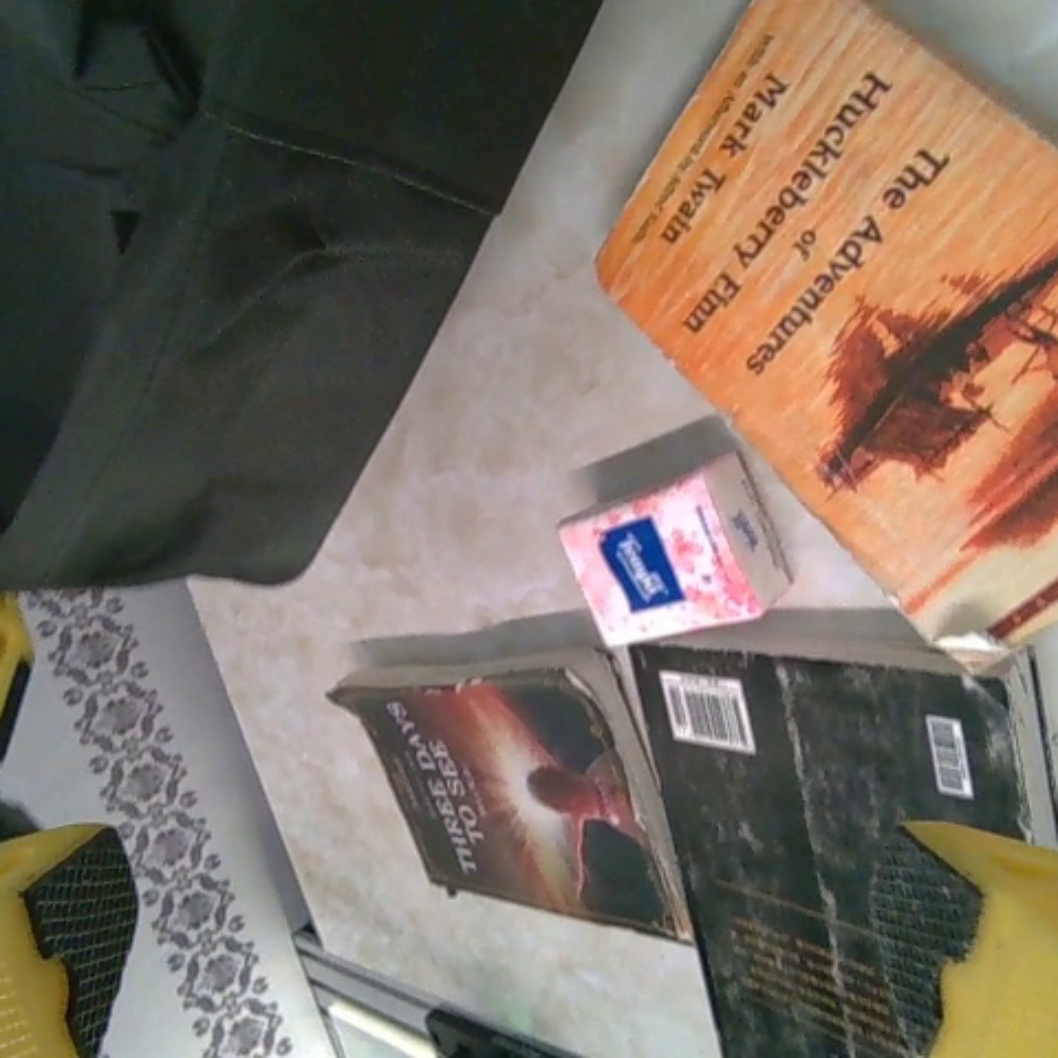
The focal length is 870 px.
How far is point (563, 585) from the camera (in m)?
0.389
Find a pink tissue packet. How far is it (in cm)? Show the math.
Position in the image: (675, 549)
Opposite edges: (585, 597), (767, 517)
Apparent size = sqrt((767 - 585)^2 + (597 - 517)^2) = 199 px
Physical size ≈ 7.6 cm
Distance = focal length * physical size / apparent size = 870 * 7.6 / 199 = 33.2 cm
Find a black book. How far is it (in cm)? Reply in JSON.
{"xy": [832, 818], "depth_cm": 30.2}
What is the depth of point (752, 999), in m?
0.360
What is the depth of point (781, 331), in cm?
25.3
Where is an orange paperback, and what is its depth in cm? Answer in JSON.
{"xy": [920, 331], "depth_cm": 22.8}
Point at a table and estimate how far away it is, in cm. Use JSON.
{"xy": [501, 441], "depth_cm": 39.0}
